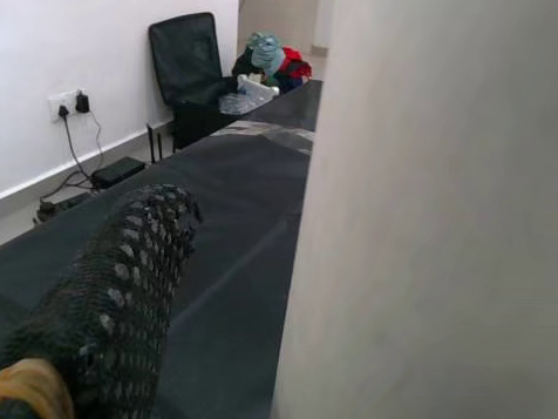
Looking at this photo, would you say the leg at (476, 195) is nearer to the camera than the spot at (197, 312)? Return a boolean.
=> True
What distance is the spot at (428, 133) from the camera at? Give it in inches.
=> 2.4
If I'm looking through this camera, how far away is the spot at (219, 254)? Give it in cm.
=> 35.1
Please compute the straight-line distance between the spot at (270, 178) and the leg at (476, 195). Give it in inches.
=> 15.4
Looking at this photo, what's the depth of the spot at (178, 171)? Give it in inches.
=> 17.7
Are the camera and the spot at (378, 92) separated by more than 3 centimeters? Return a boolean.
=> True
